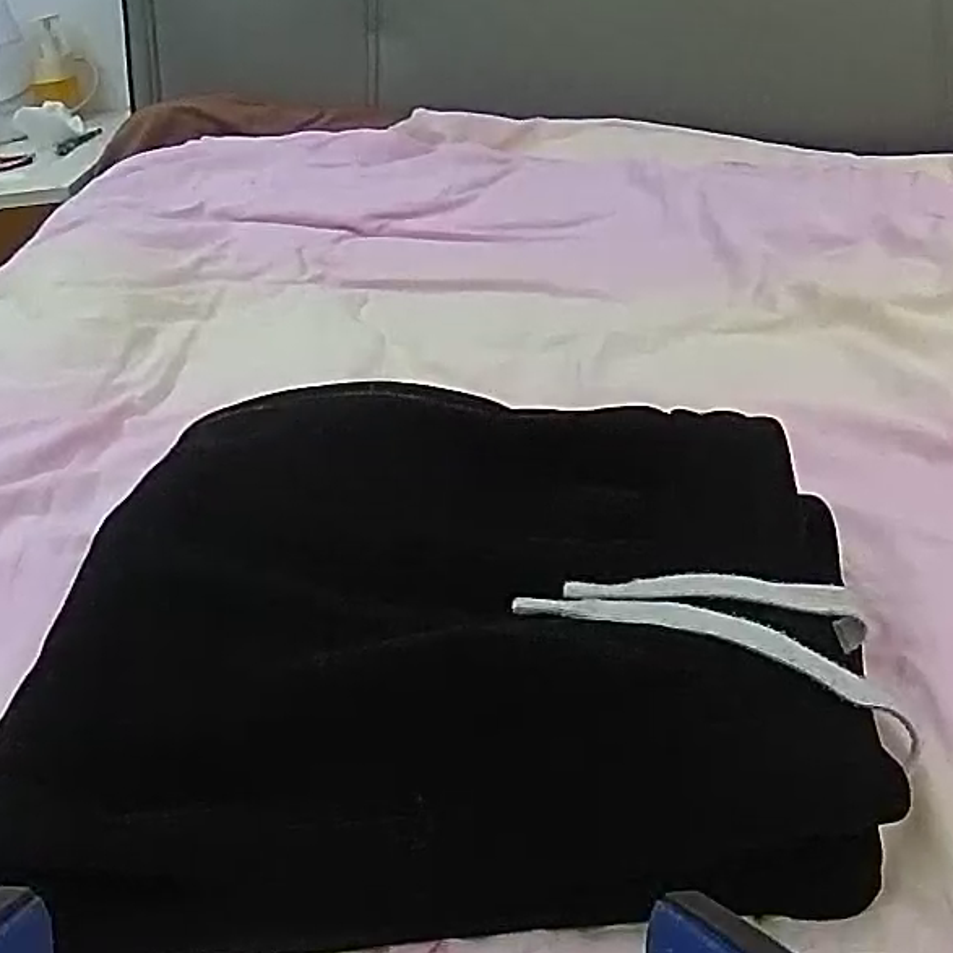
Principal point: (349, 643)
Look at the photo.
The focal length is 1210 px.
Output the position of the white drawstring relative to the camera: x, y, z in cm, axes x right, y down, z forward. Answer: (13.5, 0.4, 40.5)
